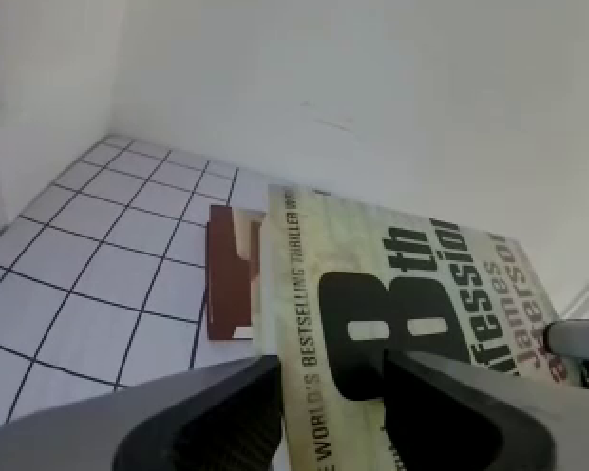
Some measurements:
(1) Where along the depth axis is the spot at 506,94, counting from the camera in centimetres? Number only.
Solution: 43.2
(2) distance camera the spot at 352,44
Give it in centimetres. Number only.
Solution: 38.6
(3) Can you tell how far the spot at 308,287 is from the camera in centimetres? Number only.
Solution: 11.4
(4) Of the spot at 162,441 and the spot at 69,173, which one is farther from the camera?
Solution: spot at 69,173
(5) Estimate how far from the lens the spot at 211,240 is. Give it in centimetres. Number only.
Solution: 28.8
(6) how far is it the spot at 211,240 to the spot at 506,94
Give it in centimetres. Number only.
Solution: 58.5
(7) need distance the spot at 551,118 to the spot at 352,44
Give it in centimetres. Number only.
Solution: 49.0
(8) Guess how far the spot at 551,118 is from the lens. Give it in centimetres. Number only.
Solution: 46.1
